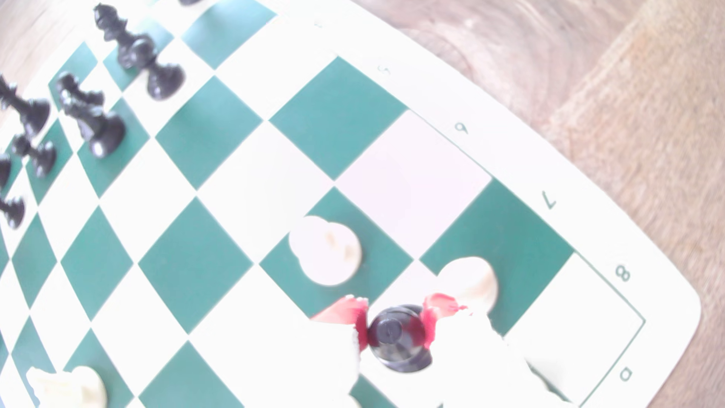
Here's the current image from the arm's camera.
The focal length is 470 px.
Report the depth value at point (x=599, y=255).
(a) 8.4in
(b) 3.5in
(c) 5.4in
c
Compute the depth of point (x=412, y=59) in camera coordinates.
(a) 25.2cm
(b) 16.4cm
b
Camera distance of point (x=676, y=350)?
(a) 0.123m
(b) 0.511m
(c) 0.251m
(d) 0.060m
a
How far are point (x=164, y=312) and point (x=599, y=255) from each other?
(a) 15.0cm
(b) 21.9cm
a
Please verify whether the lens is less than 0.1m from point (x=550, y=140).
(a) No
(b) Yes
a
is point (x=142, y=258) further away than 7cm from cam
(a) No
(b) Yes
b
